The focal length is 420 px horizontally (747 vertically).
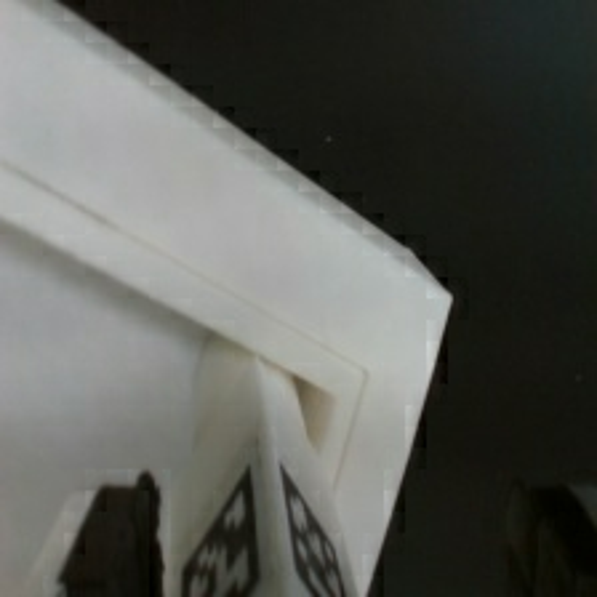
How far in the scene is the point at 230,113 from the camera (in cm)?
13.1

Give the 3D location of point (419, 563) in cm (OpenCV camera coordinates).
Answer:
(5.1, 6.6, 18.3)

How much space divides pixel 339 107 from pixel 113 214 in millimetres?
72

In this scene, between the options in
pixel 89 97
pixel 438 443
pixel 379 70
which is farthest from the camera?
pixel 438 443

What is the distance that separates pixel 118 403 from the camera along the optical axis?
13.8cm

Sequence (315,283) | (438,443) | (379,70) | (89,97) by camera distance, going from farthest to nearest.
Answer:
(438,443) > (379,70) > (315,283) > (89,97)

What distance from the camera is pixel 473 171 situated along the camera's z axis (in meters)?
0.15

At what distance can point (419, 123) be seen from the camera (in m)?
0.15

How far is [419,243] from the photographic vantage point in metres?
0.15

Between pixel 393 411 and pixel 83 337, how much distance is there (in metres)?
0.10

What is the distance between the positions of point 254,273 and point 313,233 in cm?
1.7

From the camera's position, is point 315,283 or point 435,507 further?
point 435,507

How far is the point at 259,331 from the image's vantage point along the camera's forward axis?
0.12 meters

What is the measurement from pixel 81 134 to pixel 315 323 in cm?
6.5

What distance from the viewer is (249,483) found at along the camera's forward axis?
7.8cm

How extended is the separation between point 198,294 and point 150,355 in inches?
1.41

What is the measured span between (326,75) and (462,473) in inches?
4.36

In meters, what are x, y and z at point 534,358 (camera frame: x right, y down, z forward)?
(0.096, 0.015, 0.176)

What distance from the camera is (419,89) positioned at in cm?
14.4

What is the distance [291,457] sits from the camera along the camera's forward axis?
0.285 feet

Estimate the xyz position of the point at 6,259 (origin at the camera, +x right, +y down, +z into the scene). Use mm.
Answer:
(-87, -6, 123)

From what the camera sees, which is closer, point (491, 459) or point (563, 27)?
point (563, 27)
